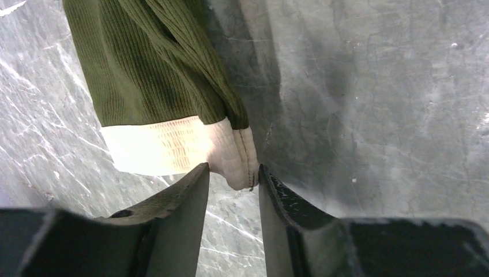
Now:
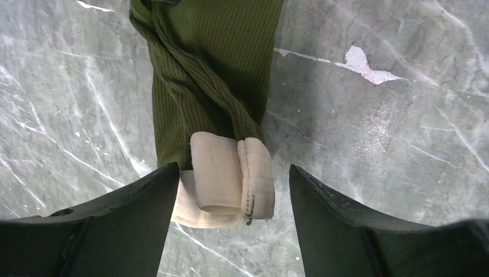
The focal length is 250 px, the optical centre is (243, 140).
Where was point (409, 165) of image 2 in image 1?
[379, 17]
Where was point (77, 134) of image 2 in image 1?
[79, 119]
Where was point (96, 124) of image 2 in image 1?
[84, 105]
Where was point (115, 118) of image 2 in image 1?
hidden
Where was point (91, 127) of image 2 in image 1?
[83, 109]
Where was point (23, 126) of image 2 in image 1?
[54, 125]
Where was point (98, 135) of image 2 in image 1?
[89, 114]
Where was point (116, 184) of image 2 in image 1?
[117, 158]
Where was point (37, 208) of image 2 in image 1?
[87, 195]
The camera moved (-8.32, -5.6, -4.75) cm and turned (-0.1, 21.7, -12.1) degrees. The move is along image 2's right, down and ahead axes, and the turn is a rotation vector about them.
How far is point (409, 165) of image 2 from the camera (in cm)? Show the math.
In image 1: (379, 17)
Lens distortion: small
Without the rotation = (379, 17) rotated by (0.1, -21.7, 12.1) degrees = (293, 50)
Shift in x = 293 - 409 = -116 px
Pixels from centre = 293 - 243 = 50 px
Depth = (focal length × move right - pixels from centre × move ahead) / shift = (250 × (-8.32) - 50 × (-4.75)) / (-116) = (-2080 - (-237.5)) / (-116) = -1842.5 / (-116) = 15.9 cm
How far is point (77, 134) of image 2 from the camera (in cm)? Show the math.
In image 1: (79, 119)
Lens distortion: small
Without the rotation = (79, 119) rotated by (0.1, -21.7, 12.1) degrees = (-98, 47)
Shift in x = -98 - 77 = -175 px
Pixels from centre = -98 - 243 = -341 px
Depth = (focal length × move right - pixels from centre × move ahead) / shift = (250 × (-8.32) - (-341) × (-4.75)) / (-175) = (-2080 - 1619.75) / (-175) = -3699.75 / (-175) = 21.1 cm
